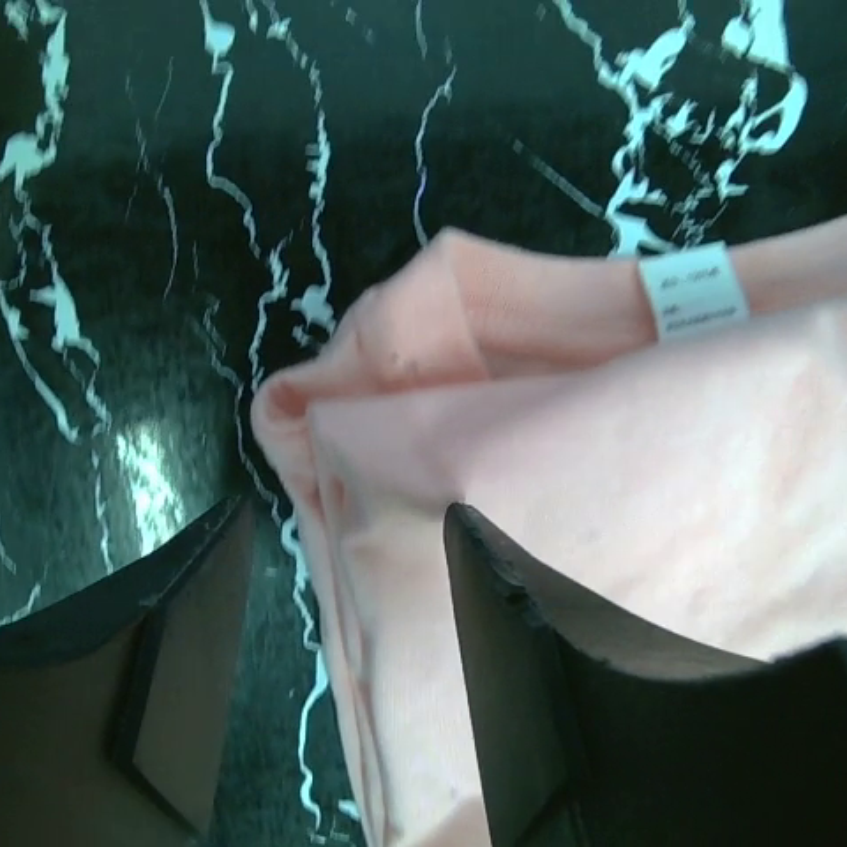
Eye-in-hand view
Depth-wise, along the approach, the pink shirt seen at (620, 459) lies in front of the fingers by 1.5 centimetres.
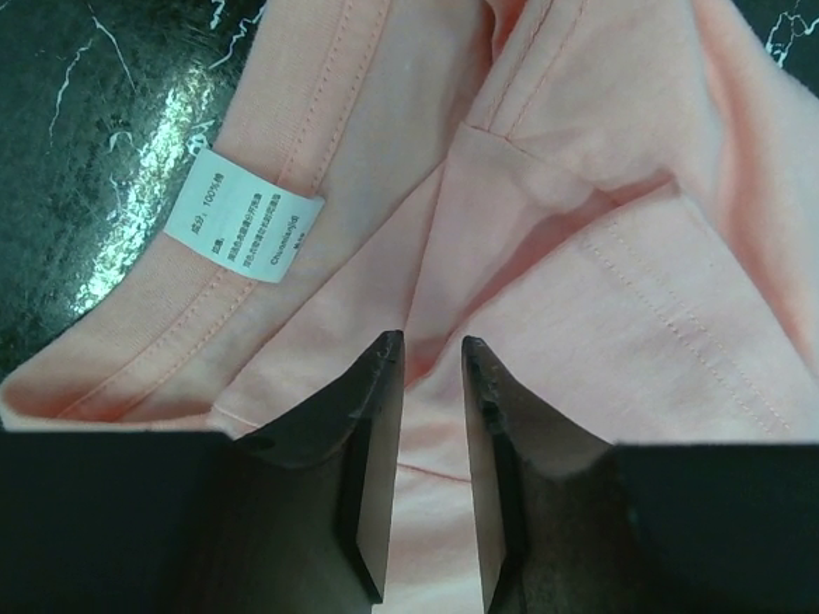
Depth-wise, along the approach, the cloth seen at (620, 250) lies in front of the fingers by 2.1 centimetres.
